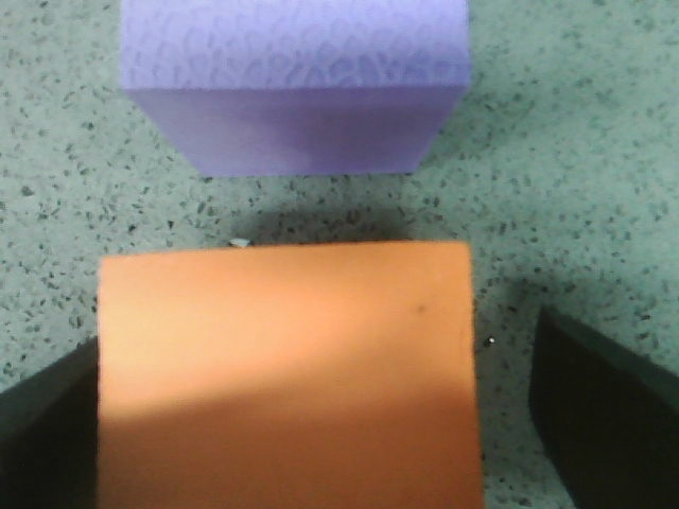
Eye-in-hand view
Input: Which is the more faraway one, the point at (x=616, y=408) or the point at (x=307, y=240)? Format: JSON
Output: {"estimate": "point at (x=307, y=240)"}
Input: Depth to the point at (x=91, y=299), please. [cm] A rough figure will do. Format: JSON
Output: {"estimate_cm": 14}
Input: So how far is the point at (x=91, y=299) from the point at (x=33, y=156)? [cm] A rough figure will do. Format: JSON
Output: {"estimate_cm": 4}
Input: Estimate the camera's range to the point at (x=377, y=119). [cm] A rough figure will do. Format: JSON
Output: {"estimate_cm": 11}
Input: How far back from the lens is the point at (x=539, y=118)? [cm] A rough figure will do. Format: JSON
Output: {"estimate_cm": 15}
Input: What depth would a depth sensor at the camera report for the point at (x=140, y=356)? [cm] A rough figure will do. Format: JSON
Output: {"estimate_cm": 8}
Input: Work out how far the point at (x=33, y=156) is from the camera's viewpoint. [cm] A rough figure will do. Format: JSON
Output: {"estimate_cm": 15}
